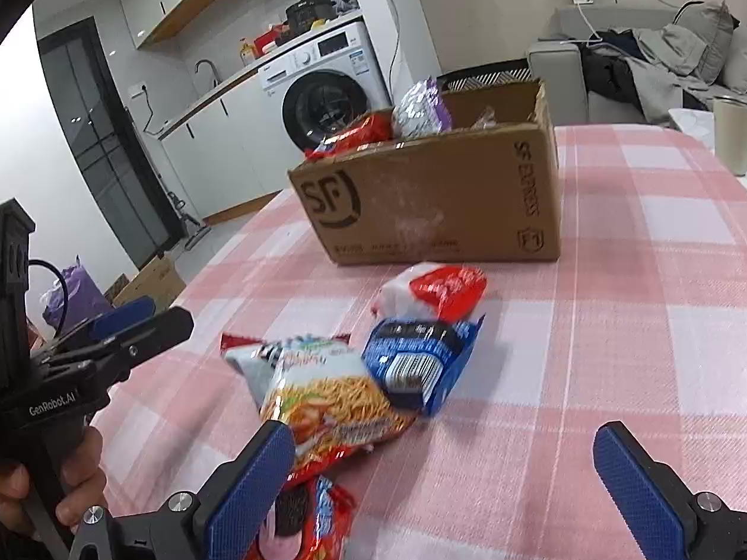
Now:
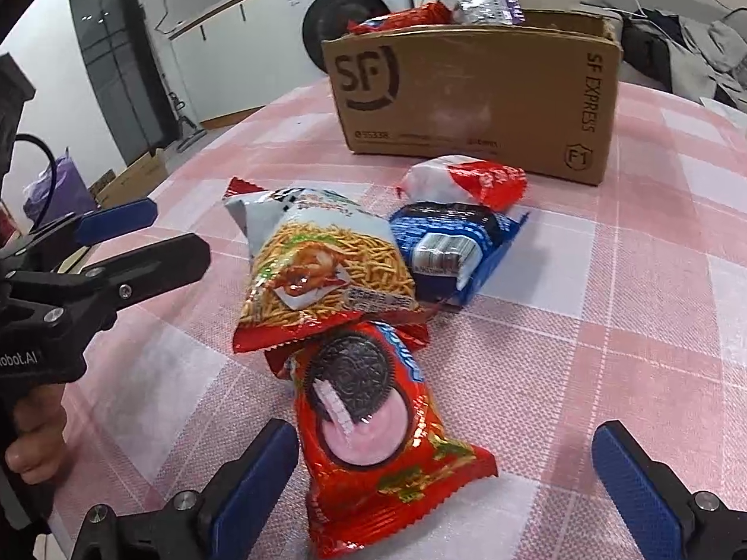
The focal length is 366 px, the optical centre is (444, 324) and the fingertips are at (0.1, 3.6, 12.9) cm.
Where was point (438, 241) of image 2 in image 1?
[405, 362]
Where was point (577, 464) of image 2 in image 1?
[538, 534]
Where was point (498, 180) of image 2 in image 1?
[452, 291]
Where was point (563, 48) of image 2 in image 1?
[490, 145]
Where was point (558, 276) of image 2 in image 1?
[518, 367]
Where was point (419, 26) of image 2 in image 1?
[365, 147]
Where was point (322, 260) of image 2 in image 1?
[310, 415]
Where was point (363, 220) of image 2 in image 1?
[337, 362]
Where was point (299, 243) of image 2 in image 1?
[289, 407]
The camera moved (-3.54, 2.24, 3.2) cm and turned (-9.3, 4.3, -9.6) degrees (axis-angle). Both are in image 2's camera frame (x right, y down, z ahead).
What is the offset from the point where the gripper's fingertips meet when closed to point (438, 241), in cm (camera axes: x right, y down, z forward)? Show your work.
Same point in image 1: (405, 362)
Lens distortion: small
Corrected for the turn = (405, 362) rotated by (9.3, -4.3, 9.6) degrees = (376, 293)
Parallax in x = 376 - 438 = -62 px
Pixels from centre = 376 - 444 = -68 px
Depth = (focal length × move right - pixels from centre × move ahead) / parallax = (366 × (-3.54) - (-68) × 3.2) / (-62) = (-1295.64 - (-217.6)) / (-62) = -1078.04 / (-62) = 17.4 cm
Right of the camera = (x - centre x) × depth / focal length = (438 - 444) × 17.4 / 366 = -0.3 cm
Down from the camera = (y - centre y) × depth / focal length = (241 - 324) × 17.4 / 366 = -3.9 cm
Offset = (right, down, depth) - fingertips = (-0.3, -3.9, 17.4) - (0.1, 3.6, 12.9) = (-0.4, -7.5, 4.5) cm
If I closed now, would that point be between the fingertips? no
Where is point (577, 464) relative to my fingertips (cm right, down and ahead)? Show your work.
Same point in image 1: (538, 534)
Lens distortion: noticeable, but triangulation still works here
Corrected for the turn = (538, 534) rotated by (9.3, -4.3, 9.6) degrees = (475, 468)
Parallax in x = 475 - 577 = -102 px
Pixels from centre = 475 - 444 = 31 px
Depth = (focal length × move right - pixels from centre × move ahead) / parallax = (366 × (-3.54) - 31 × 3.2) / (-102) = (-1295.64 - 99.2) / (-102) = -1394.84 / (-102) = 13.7 cm
Right of the camera ≈ 5.5 cm
Down from the camera ≈ 5.9 cm
Offset = (right, down, depth) - fingertips = (5.5, 5.9, 13.7) - (0.1, 3.6, 12.9) = (5.4, 2.3, 0.8) cm
If I closed now, would that point be between the fingertips? no
